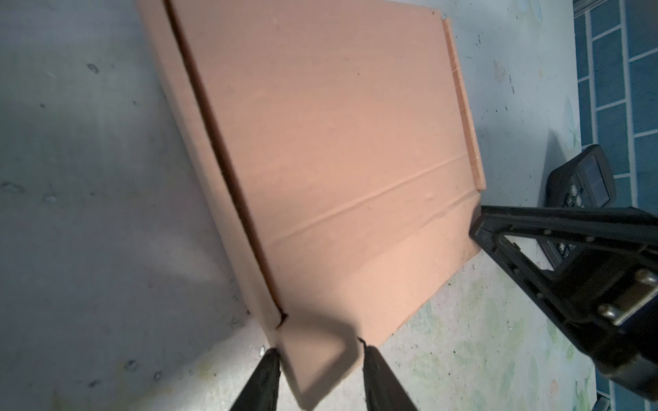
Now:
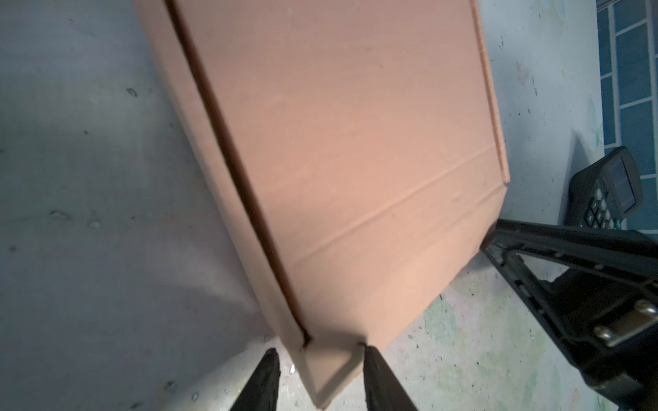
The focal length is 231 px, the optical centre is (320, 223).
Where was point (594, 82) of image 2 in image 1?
[571, 84]
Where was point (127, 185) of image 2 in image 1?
[87, 161]
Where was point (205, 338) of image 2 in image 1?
[169, 317]
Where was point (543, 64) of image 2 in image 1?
[520, 64]
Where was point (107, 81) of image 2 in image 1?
[66, 55]
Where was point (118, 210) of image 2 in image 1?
[76, 185]
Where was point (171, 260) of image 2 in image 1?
[134, 238]
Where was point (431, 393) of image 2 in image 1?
[407, 380]
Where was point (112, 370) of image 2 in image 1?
[68, 346]
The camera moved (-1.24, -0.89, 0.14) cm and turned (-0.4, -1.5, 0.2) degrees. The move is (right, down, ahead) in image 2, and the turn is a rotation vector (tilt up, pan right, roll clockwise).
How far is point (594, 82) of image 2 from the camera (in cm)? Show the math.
In image 1: (571, 84)
Lens distortion: small, but non-square pixels can throw off triangulation
Depth ≈ 37.9 cm
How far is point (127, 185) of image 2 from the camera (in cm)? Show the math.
In image 1: (87, 161)
Lens distortion: small
Corrected for the turn = (87, 161) rotated by (0.4, 1.5, -0.2) degrees = (98, 162)
Parallax in x = 98 - 127 = -29 px
Pixels from centre = 98 - 320 = -222 px
Depth = (focal length * move right - pixels from centre * move ahead) / parallax = (231 * (-1.24) - (-222) * 0.14) / (-29) = (-286.44 - (-31.08)) / (-29) = -255.36 / (-29) = 8.8 cm
